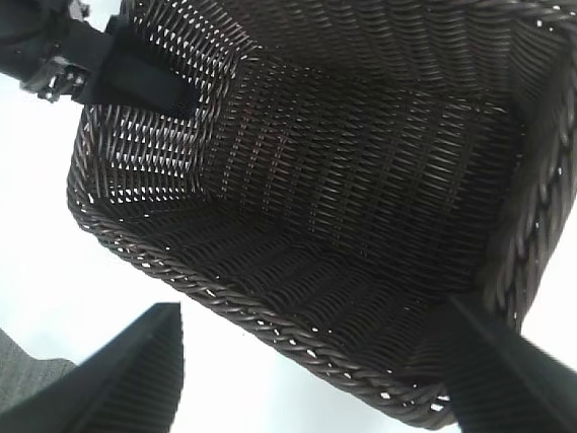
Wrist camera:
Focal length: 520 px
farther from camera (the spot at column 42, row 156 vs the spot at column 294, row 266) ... the spot at column 42, row 156
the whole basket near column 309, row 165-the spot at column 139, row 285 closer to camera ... the whole basket near column 309, row 165
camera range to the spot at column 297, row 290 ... 28.7 centimeters
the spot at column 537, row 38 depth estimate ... 22.1 centimeters
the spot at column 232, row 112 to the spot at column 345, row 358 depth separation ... 16.9 centimeters
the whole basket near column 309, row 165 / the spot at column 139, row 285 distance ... 17.2 centimeters
